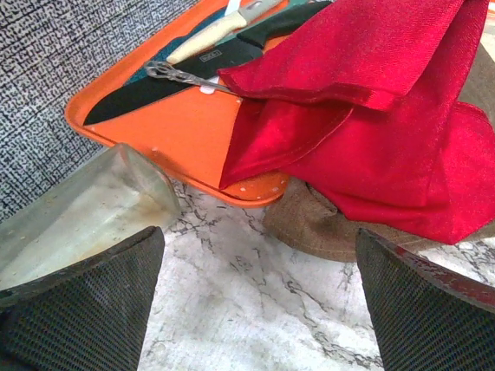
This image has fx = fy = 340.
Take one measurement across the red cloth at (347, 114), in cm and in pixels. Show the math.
Actual size ≈ 19.0 cm
Opposite edges: (238, 115), (483, 113)
Size in pixels = sqrt((483 - 238)^2 + (115 - 113)^2) = 245 px
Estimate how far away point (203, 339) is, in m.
0.203
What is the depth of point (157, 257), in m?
0.141
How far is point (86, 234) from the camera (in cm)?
24.2
